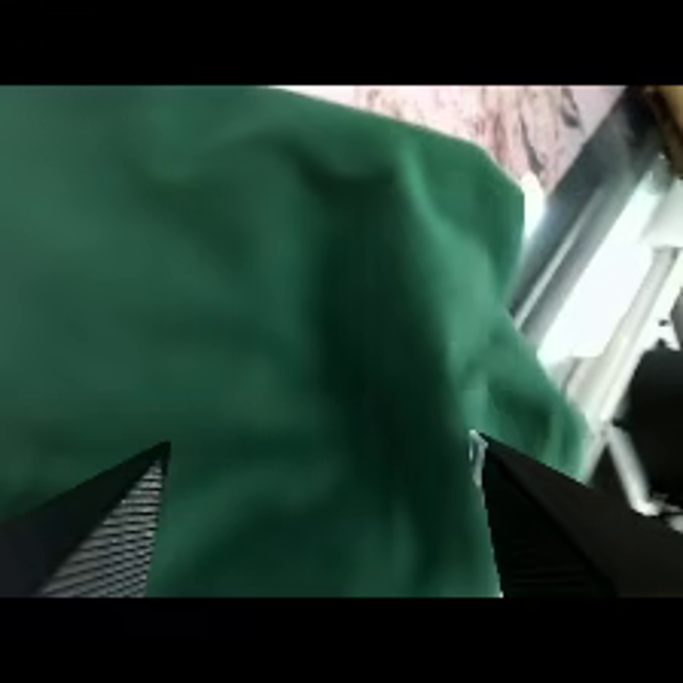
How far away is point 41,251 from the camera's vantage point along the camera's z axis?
0.916 feet

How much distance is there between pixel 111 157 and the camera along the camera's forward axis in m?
0.295

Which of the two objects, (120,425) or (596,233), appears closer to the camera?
(120,425)

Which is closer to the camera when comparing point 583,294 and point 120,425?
point 120,425

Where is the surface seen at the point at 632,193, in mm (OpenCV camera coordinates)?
(283, -144, 659)

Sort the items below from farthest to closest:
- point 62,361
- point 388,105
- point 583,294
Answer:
point 583,294 → point 388,105 → point 62,361

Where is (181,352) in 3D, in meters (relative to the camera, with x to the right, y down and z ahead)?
(-0.060, -0.001, 0.322)

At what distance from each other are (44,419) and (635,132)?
0.579 m

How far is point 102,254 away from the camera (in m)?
0.296

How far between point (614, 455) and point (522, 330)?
162mm

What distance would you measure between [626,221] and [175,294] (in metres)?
0.485

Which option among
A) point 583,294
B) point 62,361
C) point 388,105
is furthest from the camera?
point 583,294

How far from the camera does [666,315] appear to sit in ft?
2.247

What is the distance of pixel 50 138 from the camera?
0.911 ft

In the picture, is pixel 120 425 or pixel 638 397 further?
pixel 638 397

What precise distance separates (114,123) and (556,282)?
1.286 ft

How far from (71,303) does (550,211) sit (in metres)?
0.397

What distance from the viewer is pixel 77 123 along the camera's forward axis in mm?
285

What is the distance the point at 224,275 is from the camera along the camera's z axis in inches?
13.04

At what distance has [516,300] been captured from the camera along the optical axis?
54.1 cm

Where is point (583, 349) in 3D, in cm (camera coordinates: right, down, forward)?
(22.5, -0.4, 61.9)

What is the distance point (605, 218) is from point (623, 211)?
3.6cm

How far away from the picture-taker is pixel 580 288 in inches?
23.80
